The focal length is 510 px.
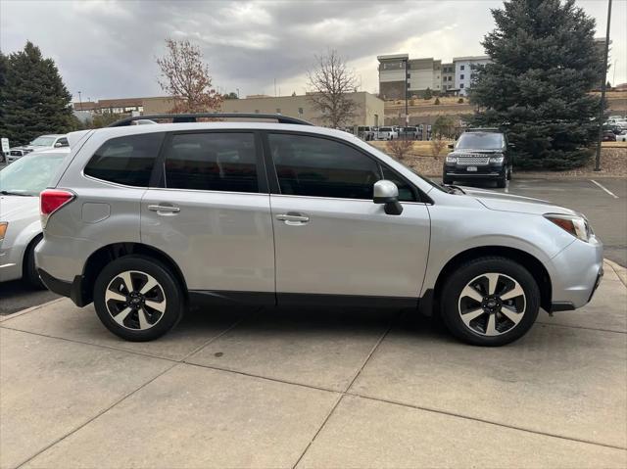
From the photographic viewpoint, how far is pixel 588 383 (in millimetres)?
3463

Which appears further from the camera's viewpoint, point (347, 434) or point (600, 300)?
point (600, 300)

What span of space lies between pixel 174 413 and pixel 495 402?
1.98 m

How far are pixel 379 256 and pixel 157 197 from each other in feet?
5.89

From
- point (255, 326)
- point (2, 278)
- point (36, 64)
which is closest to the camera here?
point (255, 326)

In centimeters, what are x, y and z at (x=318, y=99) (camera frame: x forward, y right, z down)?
(3256, 34, -856)

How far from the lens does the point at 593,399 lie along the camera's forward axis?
10.6 feet

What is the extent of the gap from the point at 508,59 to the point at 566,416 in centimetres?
1946

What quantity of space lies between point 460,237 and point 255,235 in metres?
1.56

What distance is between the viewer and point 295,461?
265cm

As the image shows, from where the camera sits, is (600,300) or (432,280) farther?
(600,300)

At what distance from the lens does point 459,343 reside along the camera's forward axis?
411cm

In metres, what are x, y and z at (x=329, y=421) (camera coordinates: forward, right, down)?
(3.01, 0.09, 1.09)

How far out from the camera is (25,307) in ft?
17.5

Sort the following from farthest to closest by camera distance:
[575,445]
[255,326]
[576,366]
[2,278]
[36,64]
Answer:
[36,64] → [2,278] → [255,326] → [576,366] → [575,445]

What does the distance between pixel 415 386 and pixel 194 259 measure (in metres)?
1.93

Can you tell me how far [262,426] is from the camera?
9.77 ft

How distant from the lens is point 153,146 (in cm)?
416

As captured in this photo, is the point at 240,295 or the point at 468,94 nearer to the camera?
the point at 240,295

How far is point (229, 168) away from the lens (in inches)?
161

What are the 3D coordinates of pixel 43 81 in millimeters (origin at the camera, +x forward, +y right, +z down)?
(38312, -20118, -11391)

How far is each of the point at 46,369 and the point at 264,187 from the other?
2.11m

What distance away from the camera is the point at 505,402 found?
3.20 metres
